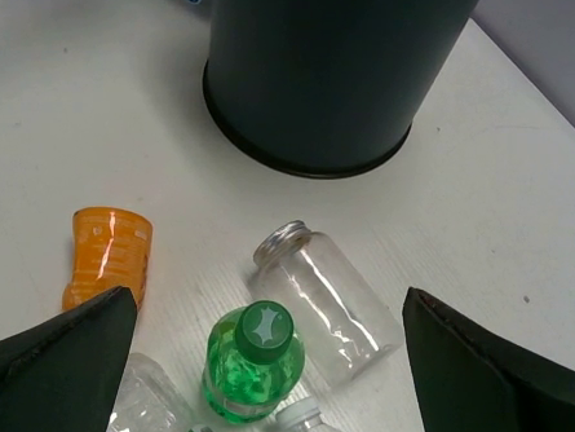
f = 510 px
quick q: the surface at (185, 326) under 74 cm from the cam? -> yes
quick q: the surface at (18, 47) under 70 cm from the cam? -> yes
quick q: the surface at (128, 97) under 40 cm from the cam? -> no
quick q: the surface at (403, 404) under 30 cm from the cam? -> no
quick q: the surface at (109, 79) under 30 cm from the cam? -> no
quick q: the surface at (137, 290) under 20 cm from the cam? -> no
